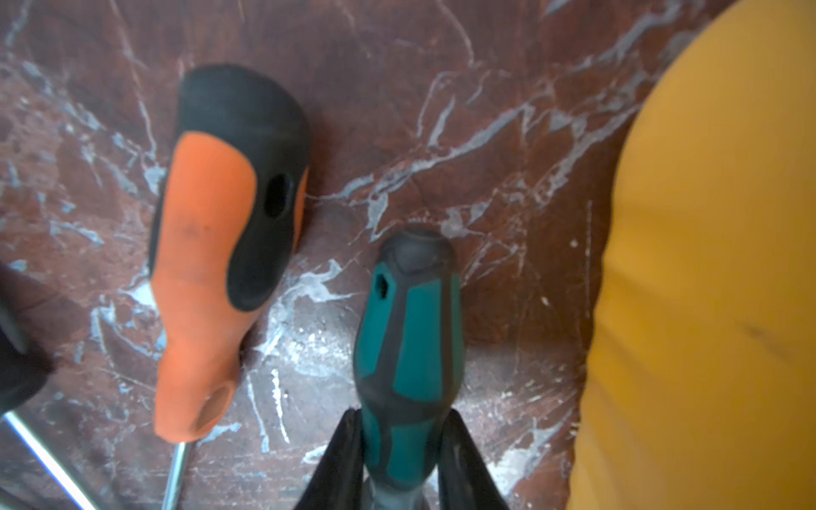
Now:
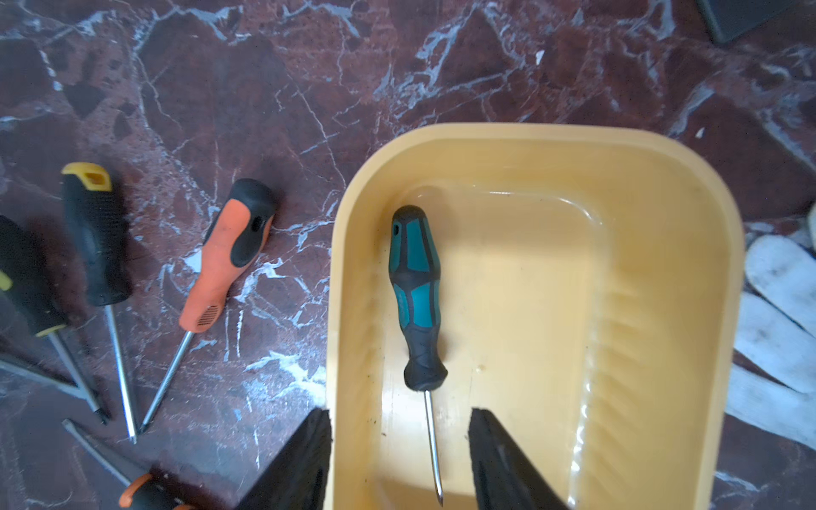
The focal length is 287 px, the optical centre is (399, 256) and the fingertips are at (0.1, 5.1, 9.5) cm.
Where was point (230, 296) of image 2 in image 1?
[246, 349]
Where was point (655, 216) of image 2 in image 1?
out of view
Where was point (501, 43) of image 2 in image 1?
out of view
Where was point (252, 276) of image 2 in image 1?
[281, 304]
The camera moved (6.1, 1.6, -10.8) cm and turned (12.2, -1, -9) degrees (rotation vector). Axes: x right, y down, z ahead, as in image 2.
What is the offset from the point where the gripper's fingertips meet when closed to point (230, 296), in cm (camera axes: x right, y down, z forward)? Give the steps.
Match in image 1: (246, 349)
Lens distortion: small
Without the rotation = (246, 349) rotated by (-12.2, 1, 9) degrees = (221, 393)
Shift in y = 393 - 296 = 97 px
Pixels from centre = 393 - 256 = 137 px
Depth = (focal length * move down - pixels from centre * move ahead) / shift = (287 * 1.6 - 137 * (-10.8)) / 97 = (459.2 - (-1479.6)) / 97 = 1938.8 / 97 = 20.0 cm
Right of the camera: about -11.8 cm
Down from the camera: about 2.6 cm
From the fingertips = (right, down, depth) - fingertips = (-11.8, 2.6, 20.0) - (0.1, 5.1, 9.5) = (-11.9, -2.5, 10.5) cm
Is that point where the fingertips would close? no
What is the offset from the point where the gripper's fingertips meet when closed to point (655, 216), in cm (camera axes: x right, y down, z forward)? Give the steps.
Match in image 1: out of view, so can't triangulate
Estimated depth: about 13.9 cm
Right of the camera: about 12.5 cm
Down from the camera: about -1.8 cm
From the fingertips = (right, down, depth) - fingertips = (12.5, -1.8, 13.9) - (0.1, 5.1, 9.5) = (12.4, -6.9, 4.4) cm
Is that point where the fingertips would close? no
